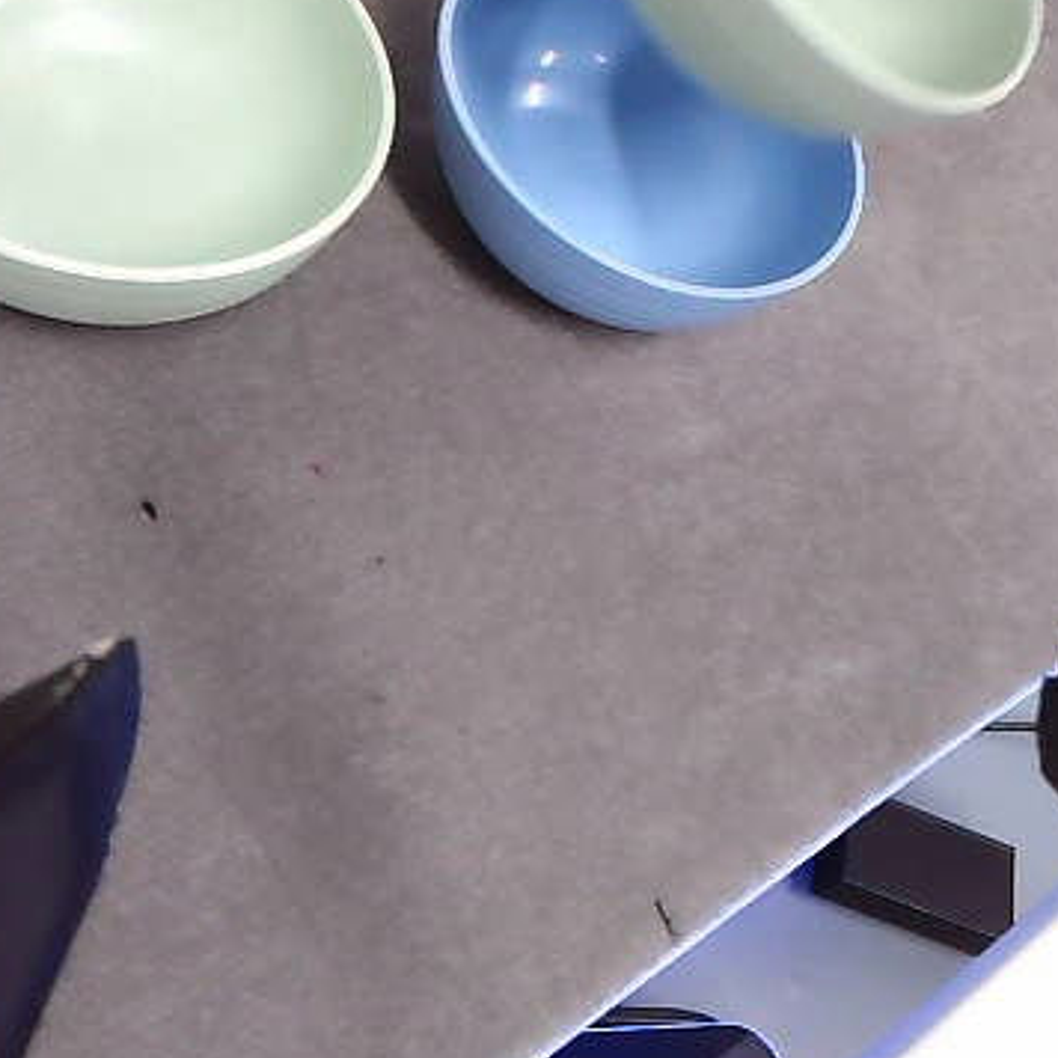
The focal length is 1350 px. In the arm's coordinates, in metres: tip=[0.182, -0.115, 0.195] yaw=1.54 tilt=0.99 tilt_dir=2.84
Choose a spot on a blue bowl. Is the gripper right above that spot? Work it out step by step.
Blue bowl: pixel (652, 206)
Where the gripper would land: (258, 1017)
Gap right in the picture ≈ 0.093 m
Gap up in the picture ≈ 0.248 m
Picture right, in the arm's axes = (cos(yaw), sin(yaw)) = (cos(1.54), sin(1.54)) = (0.031, 1.000)
Picture up, in the arm's axes = (-sin(yaw), cos(yaw)) = (-1.000, 0.031)
Move = gap right · picture right + gap up · picture up = 0.093 · (0.031, 1.000) + 0.248 · (-1.000, 0.031) = (-0.245, 0.101) m
Goal = tip + move = (0.182, -0.115) + (-0.245, 0.101) = (-0.063, -0.014) m
Distance to move = √((-0.245)² + 0.101²) = 0.265 m
Lined up (within 0.02 m)? 0.265 ≥ 0.02, so no
